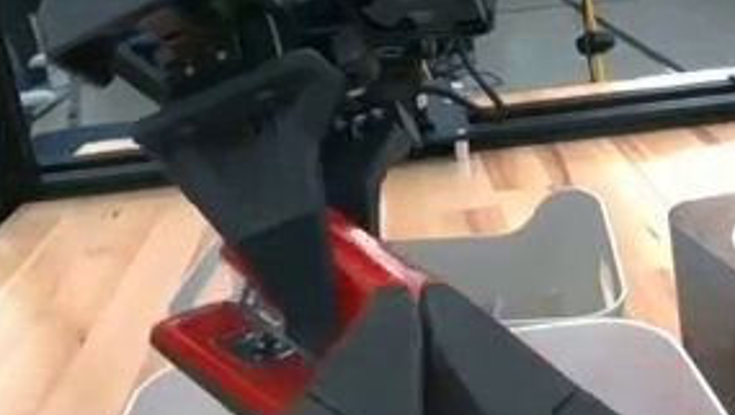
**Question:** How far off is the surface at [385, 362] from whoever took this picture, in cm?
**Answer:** 8.1 centimetres.

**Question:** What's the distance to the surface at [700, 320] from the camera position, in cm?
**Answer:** 39.3 centimetres.

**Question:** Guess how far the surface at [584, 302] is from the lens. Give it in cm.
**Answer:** 42.9 centimetres.

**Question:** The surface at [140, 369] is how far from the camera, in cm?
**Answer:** 47.7 centimetres.

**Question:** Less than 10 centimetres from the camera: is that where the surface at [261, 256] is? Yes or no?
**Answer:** No.

